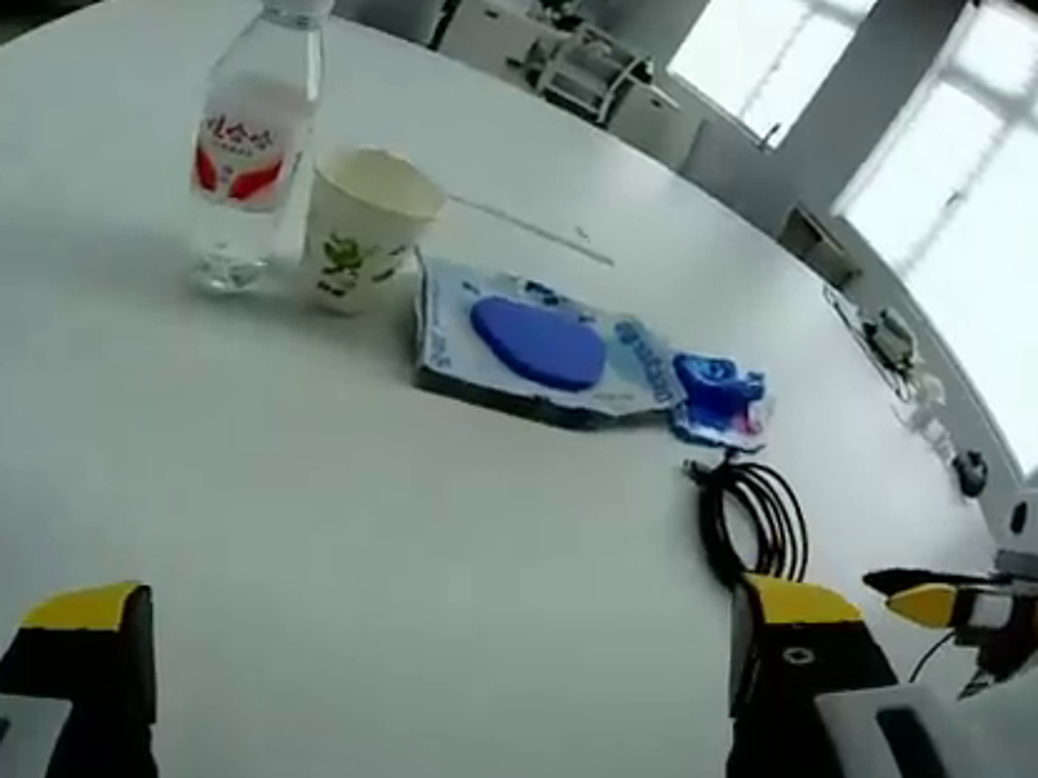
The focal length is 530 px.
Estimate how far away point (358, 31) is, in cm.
80.9
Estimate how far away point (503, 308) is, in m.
0.362
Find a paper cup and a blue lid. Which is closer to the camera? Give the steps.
Paper cup: at (373, 201), depth: about 27.5 cm
Blue lid: at (541, 343), depth: about 35.4 cm
Compare the depths: 27.5 < 35.4
Closer to the camera: paper cup
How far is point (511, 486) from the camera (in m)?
0.277
